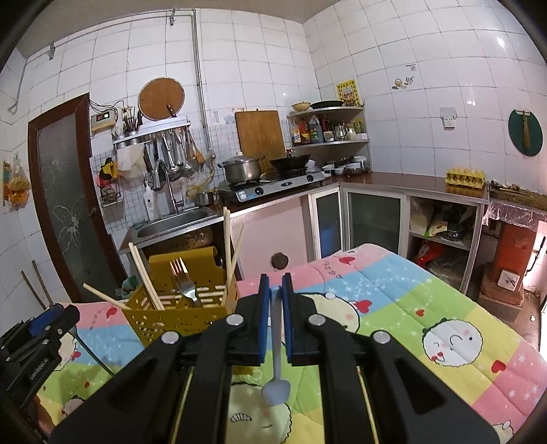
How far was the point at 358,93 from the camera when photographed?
1.621 metres

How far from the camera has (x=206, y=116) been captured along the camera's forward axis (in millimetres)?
1435

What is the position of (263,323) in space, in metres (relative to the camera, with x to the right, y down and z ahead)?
(-0.004, 0.042, 0.081)

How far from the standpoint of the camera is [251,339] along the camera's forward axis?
72 mm

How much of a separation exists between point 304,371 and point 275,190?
3.811ft

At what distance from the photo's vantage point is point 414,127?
1318mm

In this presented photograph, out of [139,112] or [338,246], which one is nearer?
[139,112]

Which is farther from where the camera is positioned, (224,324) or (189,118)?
(189,118)

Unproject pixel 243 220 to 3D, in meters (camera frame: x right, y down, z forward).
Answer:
(-0.176, -0.019, 1.203)

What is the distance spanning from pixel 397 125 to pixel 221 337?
196.4cm

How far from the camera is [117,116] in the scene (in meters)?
1.052

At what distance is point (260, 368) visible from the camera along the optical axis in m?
0.241

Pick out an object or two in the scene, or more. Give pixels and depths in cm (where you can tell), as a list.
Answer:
- pale blue spoon (277,389)
- table (427,307): 25.0 cm
- fork (183,283): 26.4 cm
- egg carton (465,176)
- caddy (178,318): 20.4 cm

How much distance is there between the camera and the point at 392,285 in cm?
33.0

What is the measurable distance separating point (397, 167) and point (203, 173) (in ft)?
5.370

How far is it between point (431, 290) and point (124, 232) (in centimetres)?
170.6

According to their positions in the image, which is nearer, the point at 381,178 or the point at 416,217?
the point at 416,217

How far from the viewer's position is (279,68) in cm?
168.2
